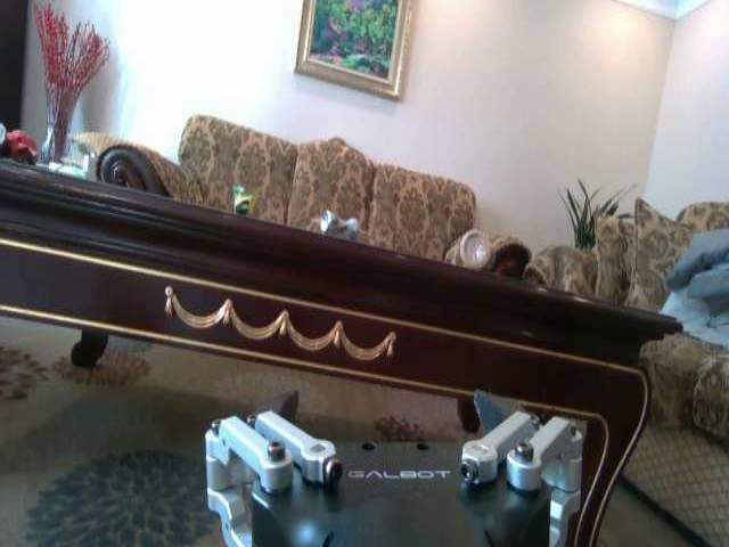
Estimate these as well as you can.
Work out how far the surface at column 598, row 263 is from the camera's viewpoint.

Roughly 166.4 cm

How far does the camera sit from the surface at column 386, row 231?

Roughly 249.2 cm

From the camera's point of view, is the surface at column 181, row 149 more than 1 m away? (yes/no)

Yes

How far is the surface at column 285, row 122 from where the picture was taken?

Roughly 273.1 cm

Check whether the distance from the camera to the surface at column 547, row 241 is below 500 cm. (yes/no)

Yes

